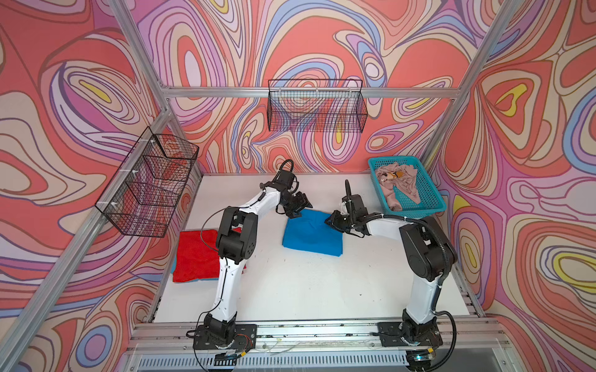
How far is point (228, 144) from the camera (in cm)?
113.7
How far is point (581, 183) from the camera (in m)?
0.543
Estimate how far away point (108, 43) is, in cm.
69.9
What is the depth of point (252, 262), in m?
0.928
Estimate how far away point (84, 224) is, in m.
0.592
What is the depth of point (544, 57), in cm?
62.3
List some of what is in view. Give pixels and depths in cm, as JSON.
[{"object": "aluminium base rail", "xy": [279, 347], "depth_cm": 73.8}, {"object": "aluminium horizontal back bar", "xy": [167, 92], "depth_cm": 90.7}, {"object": "aluminium left frame post", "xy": [92, 227], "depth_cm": 58.5}, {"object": "aluminium frame corner post", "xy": [507, 8], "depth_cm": 72.0}, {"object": "teal plastic laundry basket", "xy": [405, 187], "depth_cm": 117.5}, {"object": "beige t shirt", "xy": [404, 177], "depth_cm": 116.8}]
